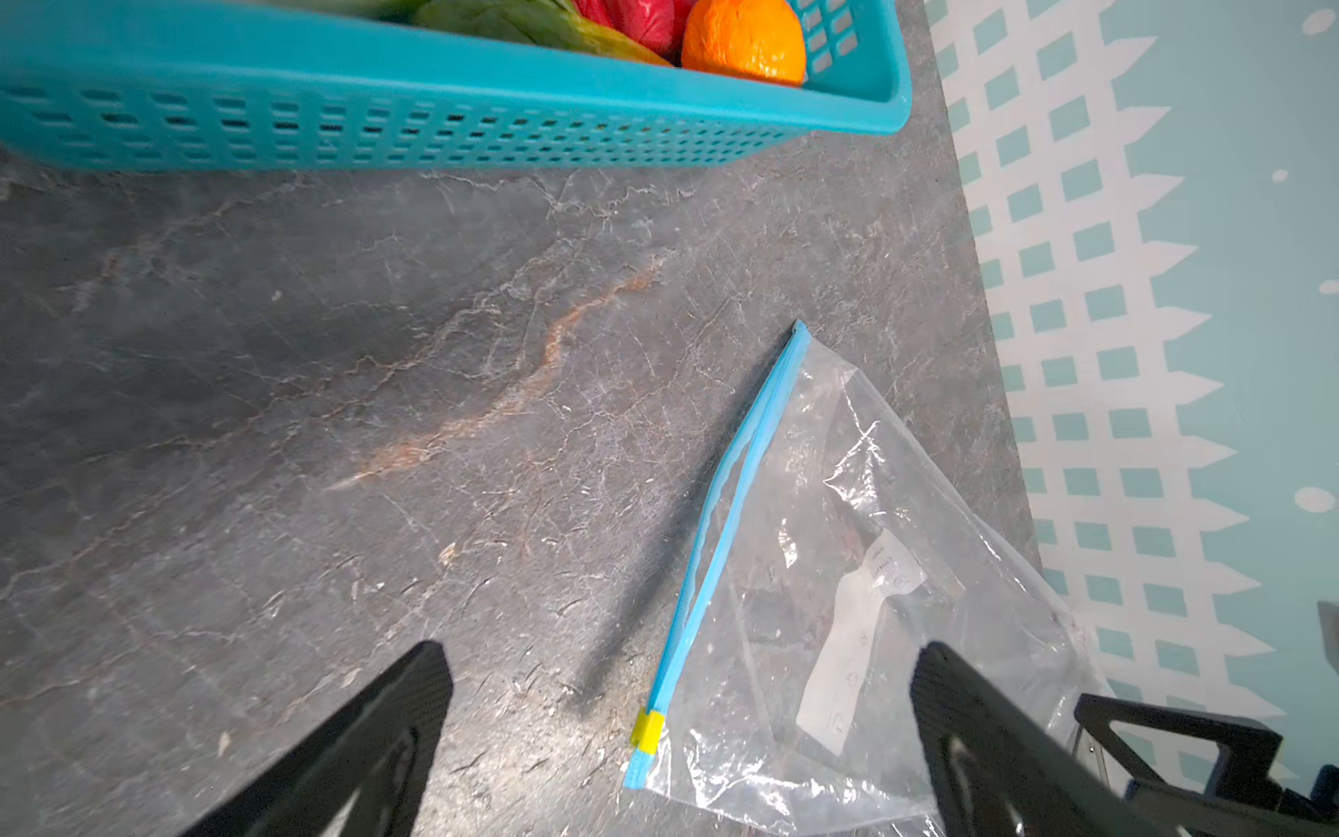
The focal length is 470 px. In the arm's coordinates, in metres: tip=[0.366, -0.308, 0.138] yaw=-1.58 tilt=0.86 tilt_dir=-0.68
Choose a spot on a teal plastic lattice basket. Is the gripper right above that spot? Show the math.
Teal plastic lattice basket: at (132, 82)
Spot straight below the gripper: (494, 581)
Offset right in the image: about -0.094 m
Offset up in the image: about 0.100 m
Image right, in the arm's axes = (cos(yaw), sin(yaw)) = (cos(-1.58), sin(-1.58)) = (-0.009, -1.000)
Image up, in the arm's axes = (-sin(yaw), cos(yaw)) = (1.000, -0.009)
Move = offset right * image right + offset up * image up = -0.094 * (-0.009, -1.000) + 0.100 * (1.000, -0.009) = (0.101, 0.093) m
Goal = tip + move = (0.366, -0.308) + (0.101, 0.093) = (0.467, -0.215) m
Distance to move = sqrt(0.101^2 + 0.093^2) = 0.137 m
Lined up (within 0.02 m)? 0.137 >= 0.02, so no
